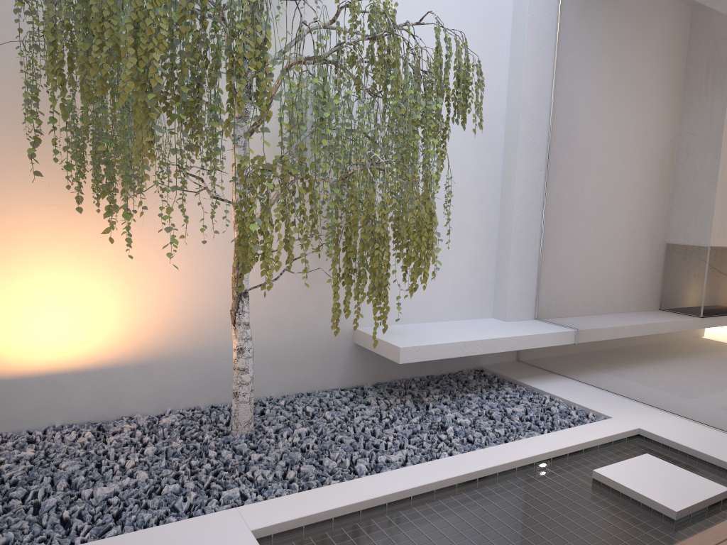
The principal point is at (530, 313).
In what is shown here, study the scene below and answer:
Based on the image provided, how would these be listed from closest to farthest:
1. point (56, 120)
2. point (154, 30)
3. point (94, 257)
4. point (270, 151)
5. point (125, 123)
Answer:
point (154, 30), point (125, 123), point (56, 120), point (94, 257), point (270, 151)

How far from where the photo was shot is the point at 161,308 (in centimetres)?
335

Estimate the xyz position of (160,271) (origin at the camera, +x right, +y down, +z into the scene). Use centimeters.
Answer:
(-207, -23, 332)

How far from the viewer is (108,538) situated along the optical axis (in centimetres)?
208

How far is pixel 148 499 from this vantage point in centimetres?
244

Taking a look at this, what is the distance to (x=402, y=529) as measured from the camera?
2344 mm

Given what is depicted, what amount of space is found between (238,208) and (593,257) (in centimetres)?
256

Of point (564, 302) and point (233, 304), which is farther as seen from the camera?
point (564, 302)

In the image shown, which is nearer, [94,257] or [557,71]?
[94,257]

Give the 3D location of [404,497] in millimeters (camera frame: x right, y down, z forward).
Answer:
(-535, 798, 2583)

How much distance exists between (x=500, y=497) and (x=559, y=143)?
2.86 meters

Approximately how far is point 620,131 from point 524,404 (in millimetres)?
1954

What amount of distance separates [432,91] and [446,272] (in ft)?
5.53

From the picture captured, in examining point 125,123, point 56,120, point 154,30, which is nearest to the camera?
point 154,30

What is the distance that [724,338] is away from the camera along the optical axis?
3518 mm

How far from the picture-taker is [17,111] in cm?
285

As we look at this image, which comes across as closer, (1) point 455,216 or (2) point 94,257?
(2) point 94,257

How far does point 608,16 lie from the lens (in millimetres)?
4126

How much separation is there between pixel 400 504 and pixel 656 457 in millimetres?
1331

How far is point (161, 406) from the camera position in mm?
3433

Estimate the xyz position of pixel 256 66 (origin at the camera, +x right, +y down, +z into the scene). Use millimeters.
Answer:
(-980, -864, 2092)

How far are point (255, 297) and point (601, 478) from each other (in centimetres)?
237

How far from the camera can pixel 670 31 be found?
3733 millimetres
